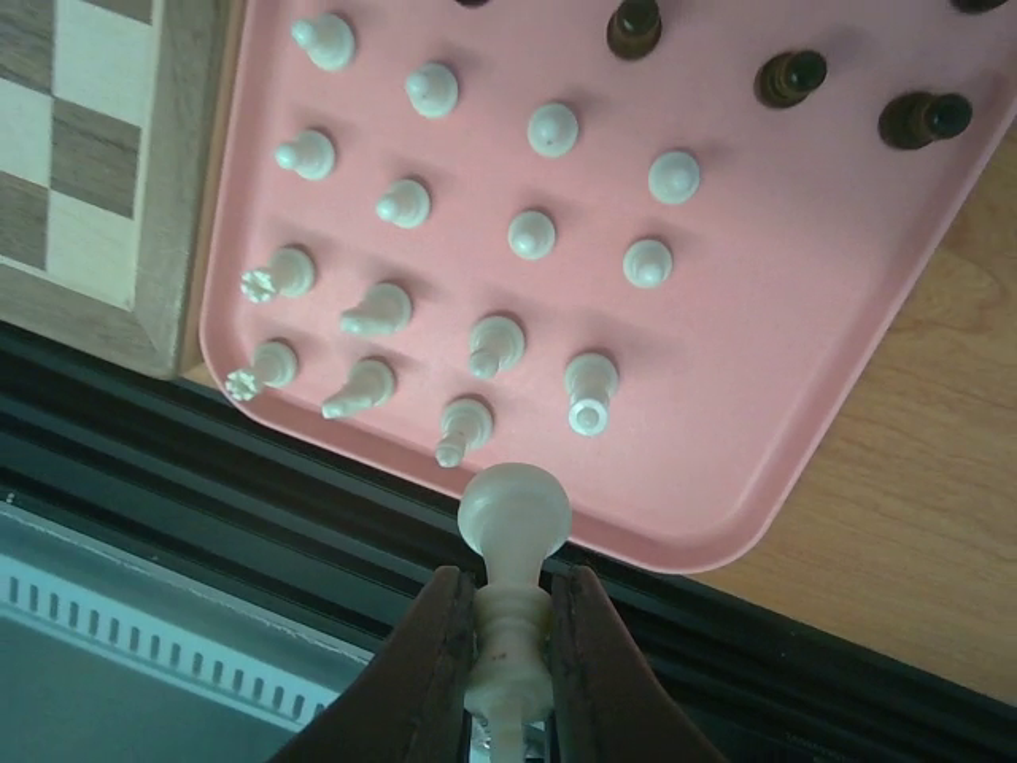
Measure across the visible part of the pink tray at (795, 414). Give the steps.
Real size ≈ 23.5 cm
Opposite edges: (205, 286), (912, 286)
Size in pixels = 912 − 205 = 707 px
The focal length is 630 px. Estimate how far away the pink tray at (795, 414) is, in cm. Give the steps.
Depth = focal length × real size ÷ size in pixels = 630 × 23.5 ÷ 707 = 20.9 cm
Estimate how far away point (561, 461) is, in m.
0.238
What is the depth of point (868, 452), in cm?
22.2
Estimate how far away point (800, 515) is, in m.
0.235
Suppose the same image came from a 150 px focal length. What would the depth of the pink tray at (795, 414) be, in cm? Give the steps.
Depth = focal length × real size ÷ size in pixels = 150 × 23.5 ÷ 707 = 5.0 cm
